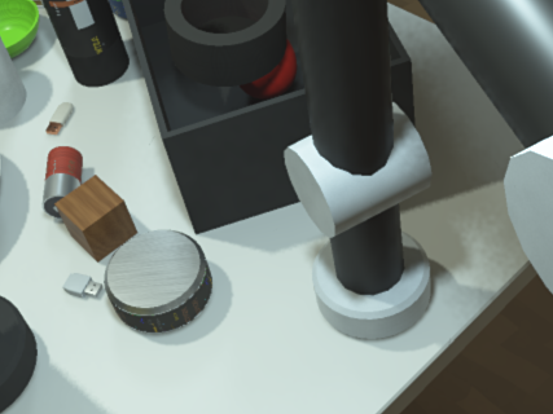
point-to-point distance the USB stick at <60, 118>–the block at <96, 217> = 18.4 cm.
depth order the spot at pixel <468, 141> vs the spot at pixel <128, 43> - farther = The spot at pixel <128, 43>.
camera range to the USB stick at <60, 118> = 94.8 cm.
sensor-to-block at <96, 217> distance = 80.5 cm.
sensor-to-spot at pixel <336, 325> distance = 74.3 cm.
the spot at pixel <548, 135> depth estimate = 33.1 cm.
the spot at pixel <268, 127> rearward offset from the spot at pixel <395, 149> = 13.8 cm.
